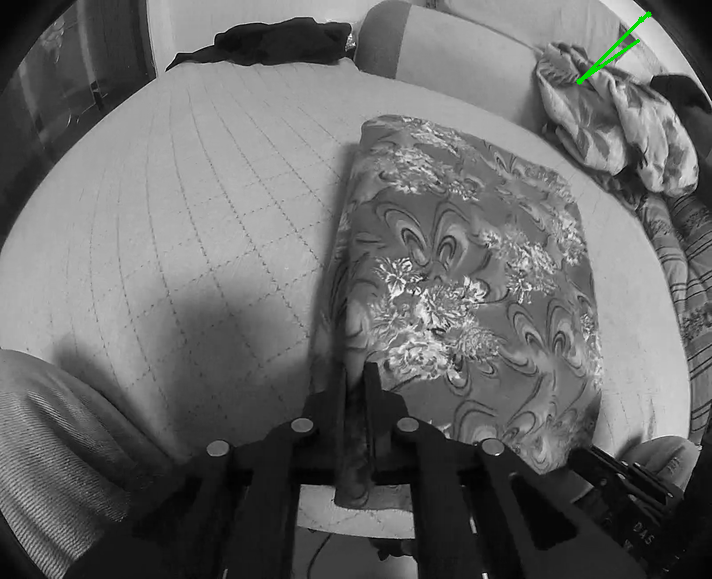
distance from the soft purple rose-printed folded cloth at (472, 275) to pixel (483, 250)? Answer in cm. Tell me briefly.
Straight line: 2.2 centimetres.
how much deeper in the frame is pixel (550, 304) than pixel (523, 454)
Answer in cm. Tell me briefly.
Close to 3.6 centimetres.
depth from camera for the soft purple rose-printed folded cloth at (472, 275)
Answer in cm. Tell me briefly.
Depth: 14.4 centimetres.
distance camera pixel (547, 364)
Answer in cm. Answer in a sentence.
It's 12.9 centimetres away.
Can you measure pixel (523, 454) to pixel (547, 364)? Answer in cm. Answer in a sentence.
I'd say 5.5 centimetres.
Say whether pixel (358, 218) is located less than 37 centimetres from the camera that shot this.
Yes
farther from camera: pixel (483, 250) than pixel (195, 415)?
Yes
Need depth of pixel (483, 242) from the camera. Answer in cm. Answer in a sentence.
It's about 15.3 centimetres away.
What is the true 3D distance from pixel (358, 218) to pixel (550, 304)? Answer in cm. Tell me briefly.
Roughly 13.5 centimetres.
